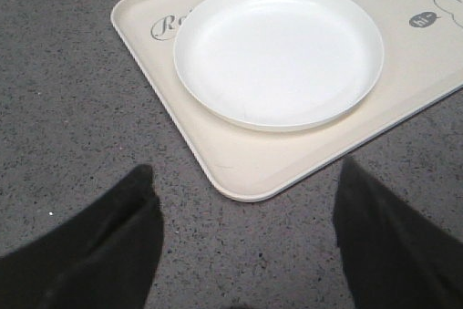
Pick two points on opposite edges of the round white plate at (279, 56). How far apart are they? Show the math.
True size ≈ 18.0 cm
Edge pixels: (174, 55), (383, 55)
Size in pixels = 383 - 174 = 209 px
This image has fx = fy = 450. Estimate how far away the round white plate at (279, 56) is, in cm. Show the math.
Depth = focal length × true size / size in pixels = 450 × 18.0 / 209 = 38.8 cm
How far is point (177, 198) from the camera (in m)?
0.32
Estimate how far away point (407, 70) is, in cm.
38.9
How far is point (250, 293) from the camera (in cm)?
27.6
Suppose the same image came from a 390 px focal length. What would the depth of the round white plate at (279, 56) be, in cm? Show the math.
Depth = focal length × true size / size in pixels = 390 × 18.0 / 209 = 33.6 cm
